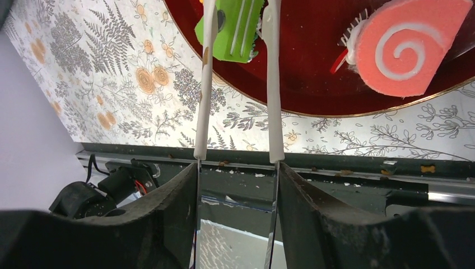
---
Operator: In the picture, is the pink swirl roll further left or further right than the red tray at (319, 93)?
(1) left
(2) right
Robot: (2) right
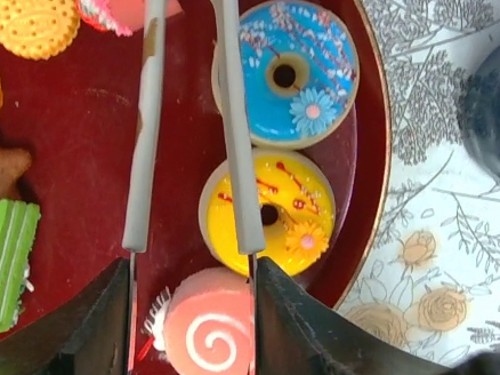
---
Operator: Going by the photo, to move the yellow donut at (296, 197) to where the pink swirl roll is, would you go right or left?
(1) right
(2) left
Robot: (2) left
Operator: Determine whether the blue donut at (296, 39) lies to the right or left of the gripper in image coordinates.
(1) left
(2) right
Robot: (2) right
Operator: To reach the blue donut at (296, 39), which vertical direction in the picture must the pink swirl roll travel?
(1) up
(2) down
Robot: (1) up
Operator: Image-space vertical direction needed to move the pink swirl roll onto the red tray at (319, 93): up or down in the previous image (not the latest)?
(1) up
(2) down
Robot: (2) down
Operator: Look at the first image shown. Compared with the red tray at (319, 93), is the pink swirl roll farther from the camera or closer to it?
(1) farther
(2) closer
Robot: (2) closer
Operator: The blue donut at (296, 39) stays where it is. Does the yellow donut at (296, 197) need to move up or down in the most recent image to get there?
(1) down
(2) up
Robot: (2) up
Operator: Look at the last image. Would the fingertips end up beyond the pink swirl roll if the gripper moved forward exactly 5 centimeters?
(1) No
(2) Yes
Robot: (2) Yes
